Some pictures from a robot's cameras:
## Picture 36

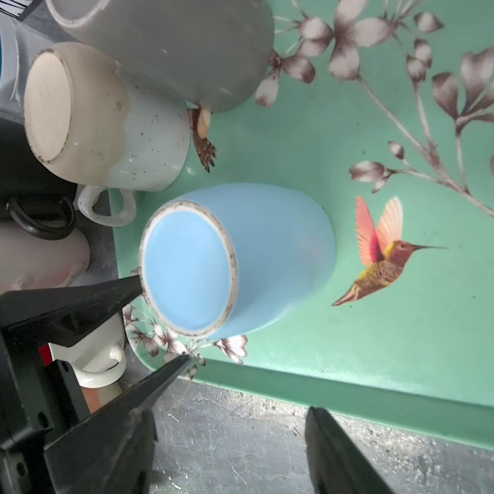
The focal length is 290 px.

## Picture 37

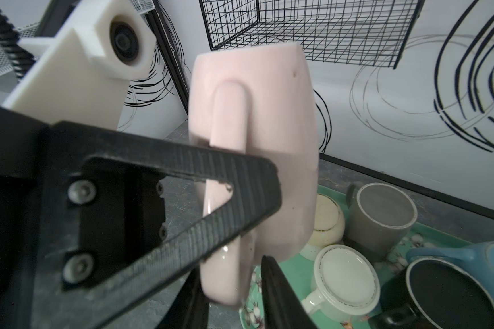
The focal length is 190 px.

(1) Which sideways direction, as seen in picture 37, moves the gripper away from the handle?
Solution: left
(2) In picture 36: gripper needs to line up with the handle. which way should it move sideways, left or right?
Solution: left
